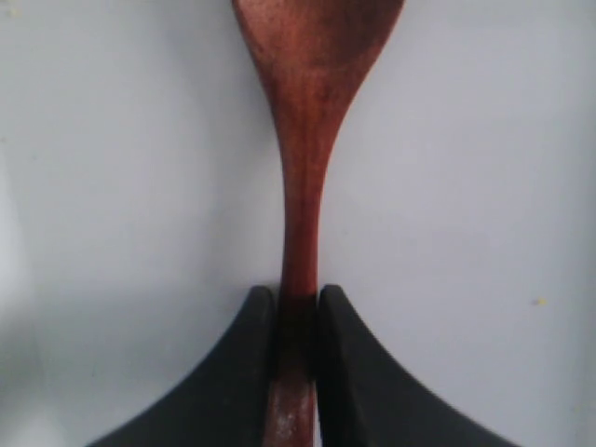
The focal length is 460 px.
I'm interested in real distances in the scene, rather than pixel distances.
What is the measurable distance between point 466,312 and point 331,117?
0.232 ft

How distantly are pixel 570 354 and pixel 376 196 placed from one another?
7.3 cm

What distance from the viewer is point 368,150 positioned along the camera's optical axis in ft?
0.403

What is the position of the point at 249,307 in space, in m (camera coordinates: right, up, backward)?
(-0.011, -0.024, -0.104)

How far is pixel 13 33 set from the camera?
0.118m

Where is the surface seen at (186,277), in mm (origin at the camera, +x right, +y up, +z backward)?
(-31, -21, -130)

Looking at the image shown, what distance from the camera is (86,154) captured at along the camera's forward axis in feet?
0.405

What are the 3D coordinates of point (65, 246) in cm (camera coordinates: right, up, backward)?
(-6.4, -1.2, -12.8)

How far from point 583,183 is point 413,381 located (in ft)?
0.268

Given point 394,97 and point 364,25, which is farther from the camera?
point 394,97

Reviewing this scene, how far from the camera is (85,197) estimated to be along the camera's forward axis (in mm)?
126

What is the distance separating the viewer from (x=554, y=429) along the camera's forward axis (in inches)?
5.41

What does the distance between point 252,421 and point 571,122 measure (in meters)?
0.109

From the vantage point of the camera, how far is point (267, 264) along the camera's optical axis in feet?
0.424

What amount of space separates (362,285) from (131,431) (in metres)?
0.081

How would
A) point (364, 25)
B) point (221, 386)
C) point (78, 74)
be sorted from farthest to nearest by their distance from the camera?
point (78, 74) > point (364, 25) > point (221, 386)

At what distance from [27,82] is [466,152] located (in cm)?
11.6

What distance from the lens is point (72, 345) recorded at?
0.440 feet

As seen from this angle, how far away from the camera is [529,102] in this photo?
0.120 meters

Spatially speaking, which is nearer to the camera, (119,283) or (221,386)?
(221,386)

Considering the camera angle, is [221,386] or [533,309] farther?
[533,309]

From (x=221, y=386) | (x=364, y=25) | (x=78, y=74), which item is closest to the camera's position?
(x=221, y=386)

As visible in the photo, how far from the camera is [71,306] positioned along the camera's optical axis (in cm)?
13.2
